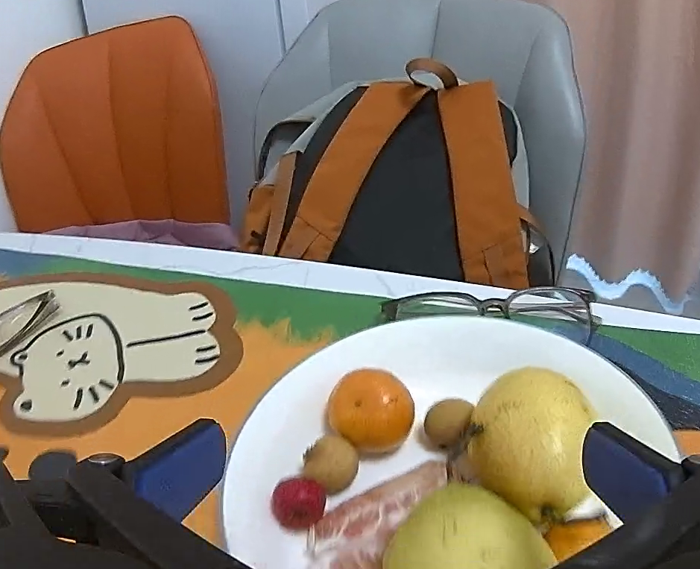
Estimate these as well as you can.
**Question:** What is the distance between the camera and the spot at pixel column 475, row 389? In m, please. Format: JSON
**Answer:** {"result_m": 0.287}

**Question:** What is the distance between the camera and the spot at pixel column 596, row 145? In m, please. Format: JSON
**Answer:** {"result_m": 1.293}

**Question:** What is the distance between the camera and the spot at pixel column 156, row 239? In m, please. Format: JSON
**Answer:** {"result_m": 1.056}

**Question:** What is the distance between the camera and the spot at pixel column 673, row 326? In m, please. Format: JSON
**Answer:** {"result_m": 0.333}

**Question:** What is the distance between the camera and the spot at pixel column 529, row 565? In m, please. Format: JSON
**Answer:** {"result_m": 0.151}

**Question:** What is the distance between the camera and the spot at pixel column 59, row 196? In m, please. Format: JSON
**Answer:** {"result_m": 1.003}

